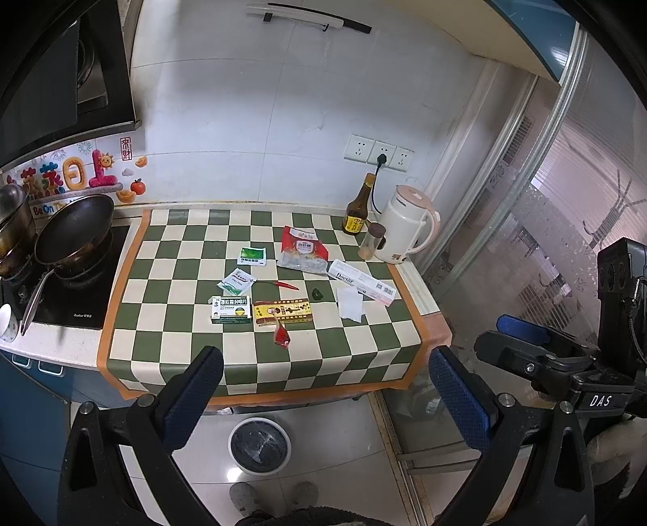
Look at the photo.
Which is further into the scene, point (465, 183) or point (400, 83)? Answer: point (465, 183)
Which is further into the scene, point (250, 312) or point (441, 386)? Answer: point (250, 312)
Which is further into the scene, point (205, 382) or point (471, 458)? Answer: point (471, 458)
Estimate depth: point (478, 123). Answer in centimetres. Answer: about 57.5 centimeters
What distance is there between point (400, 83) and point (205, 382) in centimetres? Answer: about 86.5 centimeters
